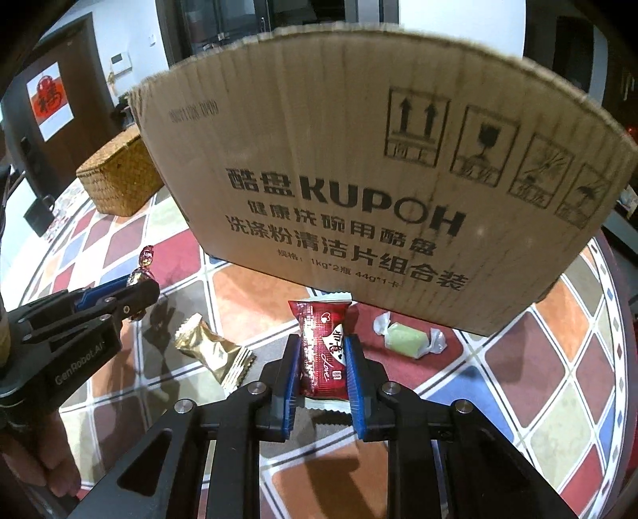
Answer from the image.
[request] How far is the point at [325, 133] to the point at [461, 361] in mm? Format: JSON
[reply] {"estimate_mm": 146}
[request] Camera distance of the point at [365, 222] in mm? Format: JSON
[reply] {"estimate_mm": 97}
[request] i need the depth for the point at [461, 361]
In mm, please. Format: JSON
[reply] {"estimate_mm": 131}
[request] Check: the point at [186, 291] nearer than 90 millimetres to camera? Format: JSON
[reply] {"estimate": false}
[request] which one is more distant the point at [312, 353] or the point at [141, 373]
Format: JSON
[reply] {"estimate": "point at [141, 373]"}
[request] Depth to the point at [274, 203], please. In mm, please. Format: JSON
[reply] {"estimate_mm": 108}
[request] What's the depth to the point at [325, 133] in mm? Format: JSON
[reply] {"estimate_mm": 70}
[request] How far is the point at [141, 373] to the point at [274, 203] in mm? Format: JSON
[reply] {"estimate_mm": 158}
